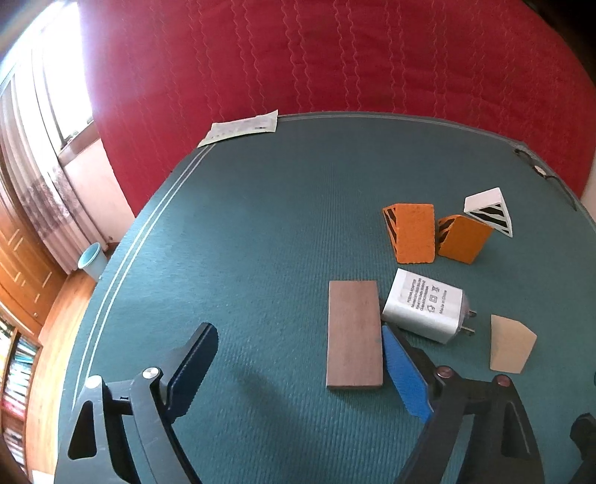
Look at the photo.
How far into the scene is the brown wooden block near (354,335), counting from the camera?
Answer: The depth of the brown wooden block near (354,335) is 106 mm.
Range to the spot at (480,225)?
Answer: Relative to the camera, the spot at (480,225) sits at a depth of 110 mm.
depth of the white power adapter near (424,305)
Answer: The white power adapter near (424,305) appears at a camera distance of 102 mm.
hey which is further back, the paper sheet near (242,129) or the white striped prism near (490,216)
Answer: From the camera's viewpoint, the farther of the paper sheet near (242,129) and the white striped prism near (490,216) is the paper sheet.
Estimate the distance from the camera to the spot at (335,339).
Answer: The camera sees the spot at (335,339) at a depth of 106 mm.
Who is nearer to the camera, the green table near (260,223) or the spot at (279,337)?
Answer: Comparing the green table near (260,223) with the spot at (279,337), the nearer to the camera is the spot at (279,337).
